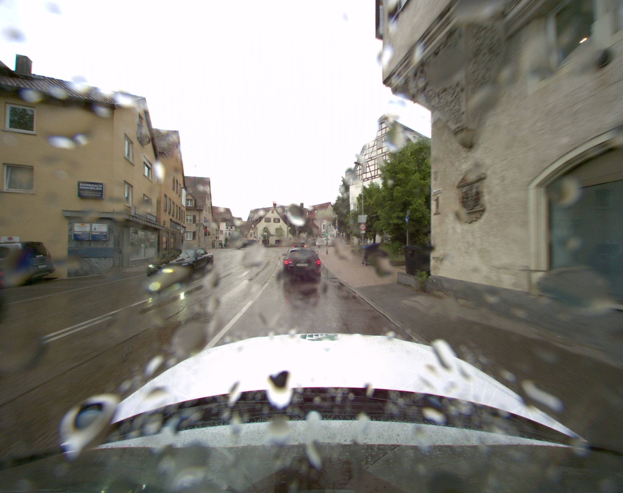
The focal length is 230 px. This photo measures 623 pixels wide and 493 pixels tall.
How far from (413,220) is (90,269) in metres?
19.1

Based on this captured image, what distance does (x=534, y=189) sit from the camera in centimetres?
407

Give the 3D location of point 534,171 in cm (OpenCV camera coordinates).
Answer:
(376, -124, 401)

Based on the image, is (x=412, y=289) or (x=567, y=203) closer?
(x=567, y=203)

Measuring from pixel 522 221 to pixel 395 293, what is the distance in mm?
3747

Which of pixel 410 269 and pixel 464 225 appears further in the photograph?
pixel 410 269

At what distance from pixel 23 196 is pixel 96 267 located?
4.39m

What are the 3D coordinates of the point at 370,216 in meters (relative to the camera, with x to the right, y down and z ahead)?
(5.61, -2.97, 24.20)

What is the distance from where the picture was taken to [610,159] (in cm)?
323

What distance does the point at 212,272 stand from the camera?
1290 cm

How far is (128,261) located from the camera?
14.3 m

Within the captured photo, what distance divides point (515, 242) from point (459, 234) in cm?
138

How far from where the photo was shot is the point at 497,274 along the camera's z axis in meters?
4.71

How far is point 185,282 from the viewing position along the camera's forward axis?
35.1 ft

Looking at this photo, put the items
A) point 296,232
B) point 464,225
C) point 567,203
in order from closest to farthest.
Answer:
point 567,203 < point 464,225 < point 296,232

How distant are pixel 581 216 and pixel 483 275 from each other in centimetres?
181

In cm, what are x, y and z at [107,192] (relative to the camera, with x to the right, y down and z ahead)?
(-1100, -274, 1229)

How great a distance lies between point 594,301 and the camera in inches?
129

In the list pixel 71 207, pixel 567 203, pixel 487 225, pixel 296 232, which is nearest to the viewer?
pixel 567 203

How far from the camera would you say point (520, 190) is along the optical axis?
4.25 meters

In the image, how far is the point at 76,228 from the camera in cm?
1175

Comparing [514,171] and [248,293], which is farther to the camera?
[248,293]

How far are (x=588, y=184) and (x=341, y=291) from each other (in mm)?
6000
